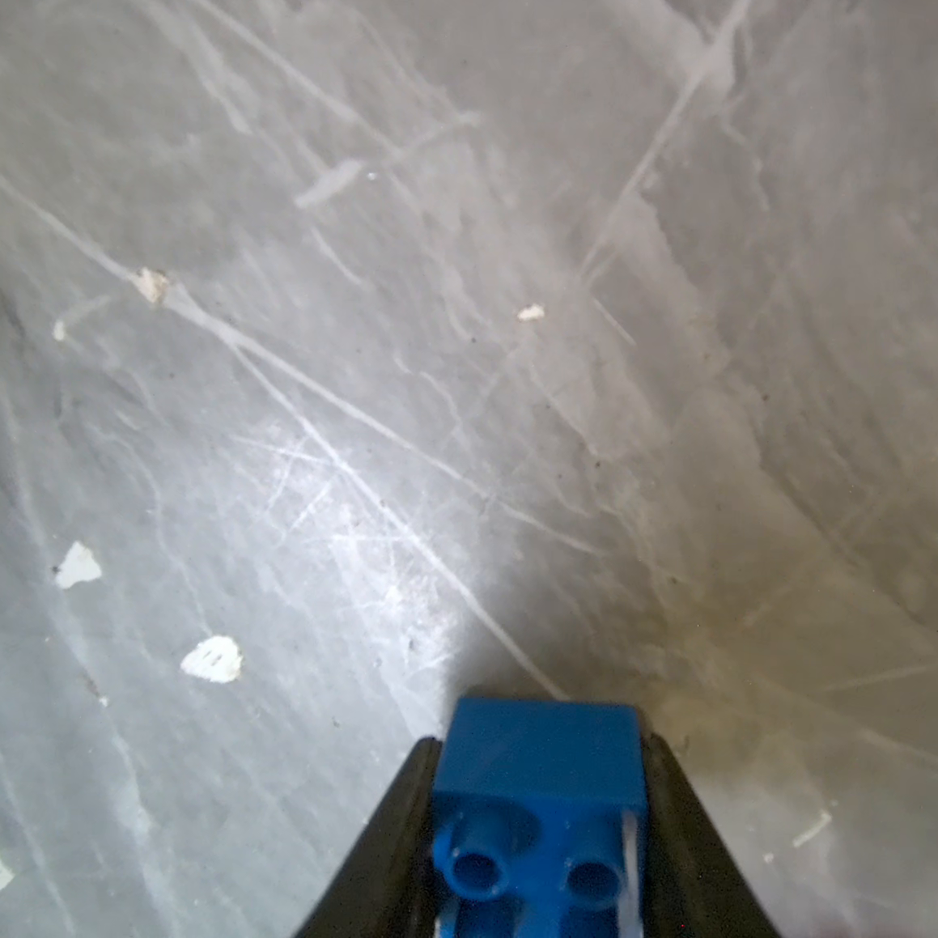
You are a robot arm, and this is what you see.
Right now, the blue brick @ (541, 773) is 1.6 centimetres from the gripper tips.
